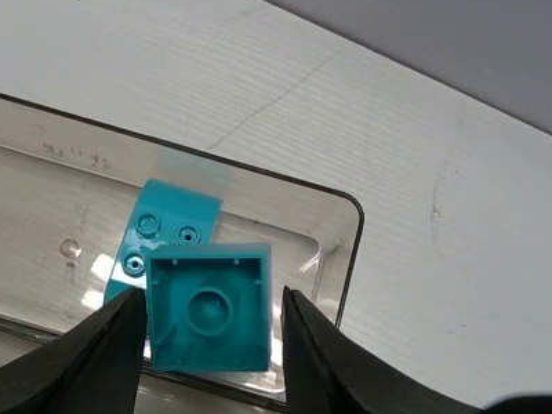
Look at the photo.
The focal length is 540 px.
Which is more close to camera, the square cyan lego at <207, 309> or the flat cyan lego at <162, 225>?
square cyan lego
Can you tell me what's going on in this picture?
Two black gripper fingers are on either side of a square teal block, with another teal piece behind it and a clear container on a white surface below.
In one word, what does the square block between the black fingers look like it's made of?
Plastic
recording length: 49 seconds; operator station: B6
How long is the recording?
49 seconds
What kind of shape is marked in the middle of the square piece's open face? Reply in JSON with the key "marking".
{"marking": "circle"}
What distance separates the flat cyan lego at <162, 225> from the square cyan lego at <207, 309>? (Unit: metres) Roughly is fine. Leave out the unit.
0.06
